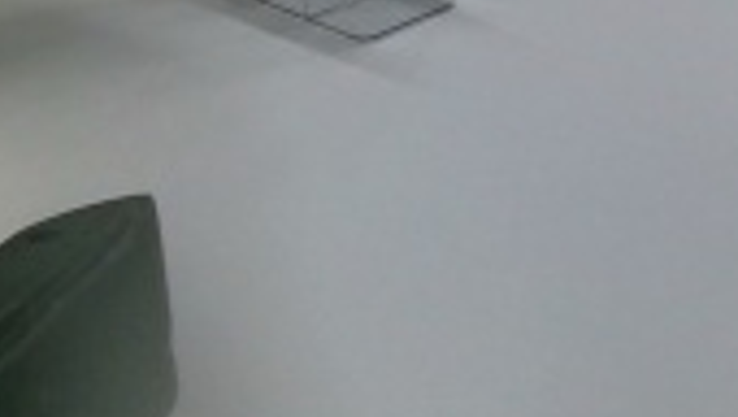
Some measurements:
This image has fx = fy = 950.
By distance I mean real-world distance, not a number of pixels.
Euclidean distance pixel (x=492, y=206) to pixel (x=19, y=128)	0.200 m
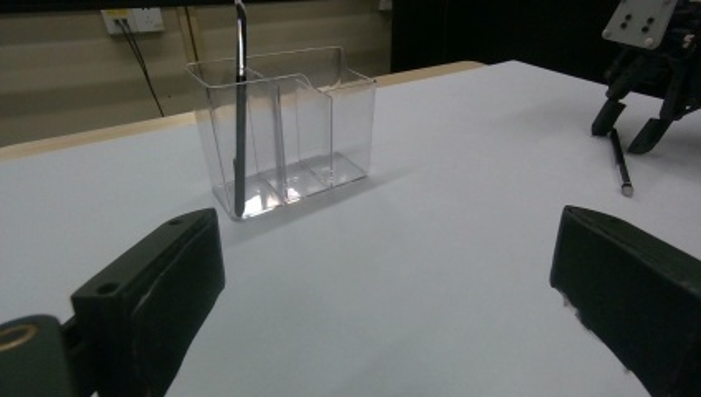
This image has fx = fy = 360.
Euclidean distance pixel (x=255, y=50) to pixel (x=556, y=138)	1.391 m
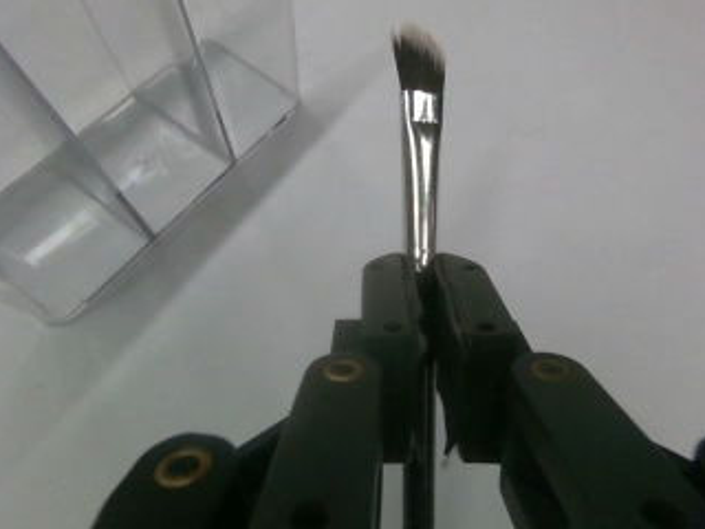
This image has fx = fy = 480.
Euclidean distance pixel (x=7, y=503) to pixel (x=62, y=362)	0.041 m
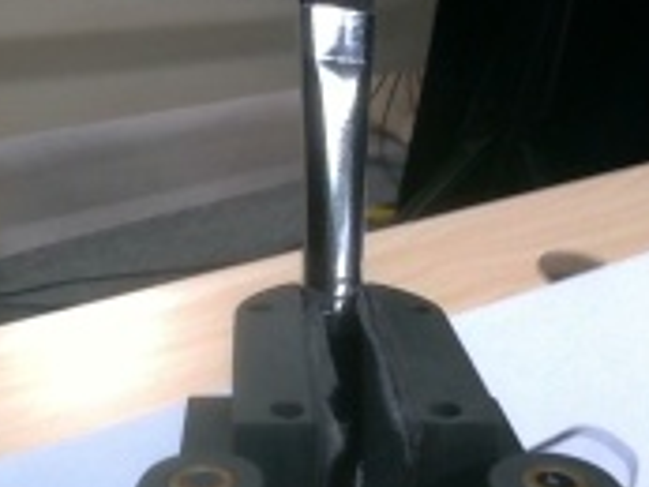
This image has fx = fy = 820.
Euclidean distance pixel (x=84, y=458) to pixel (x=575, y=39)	1.342 m
